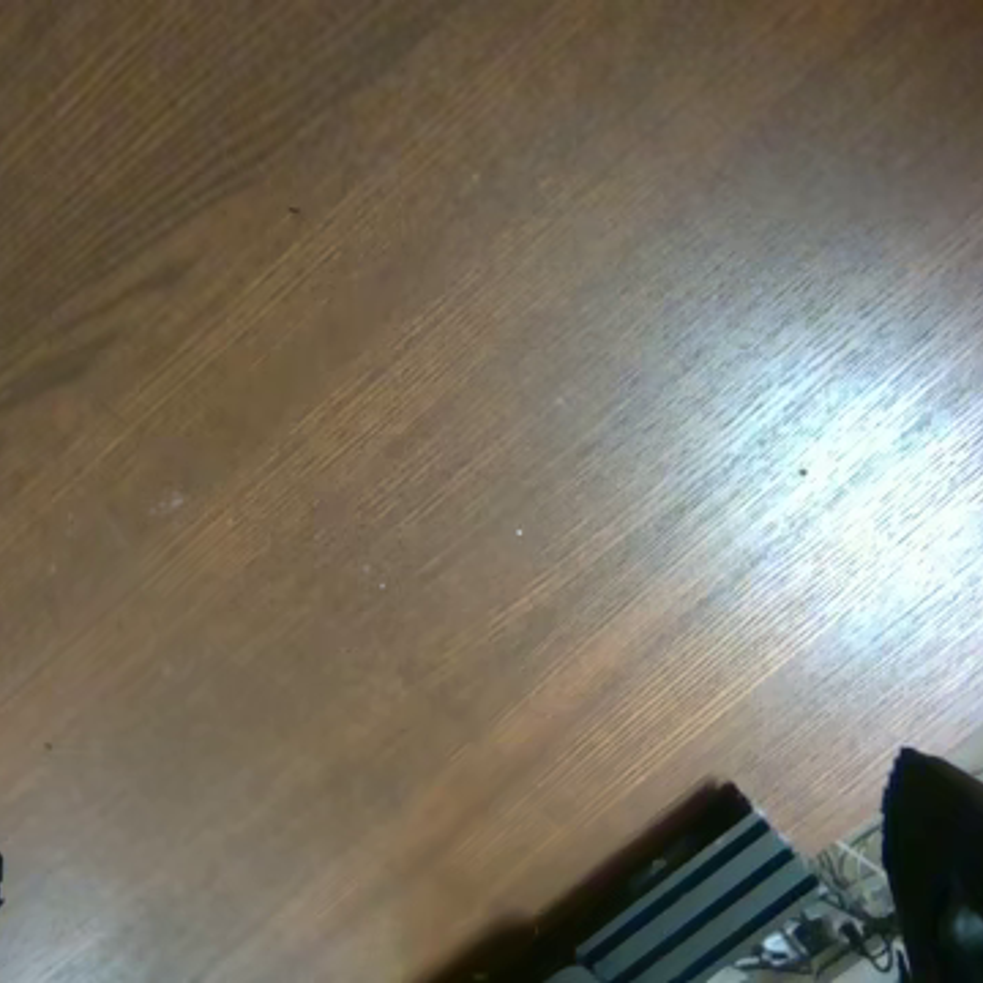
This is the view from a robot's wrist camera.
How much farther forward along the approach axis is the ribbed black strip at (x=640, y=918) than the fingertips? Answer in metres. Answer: Approximately 0.208 metres.
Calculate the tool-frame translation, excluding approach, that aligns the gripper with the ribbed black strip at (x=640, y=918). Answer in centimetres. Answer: The alignment correction needed for the ribbed black strip at (x=640, y=918) in gripper coordinates is 10.9 centimetres right and 26.8 centimetres down.
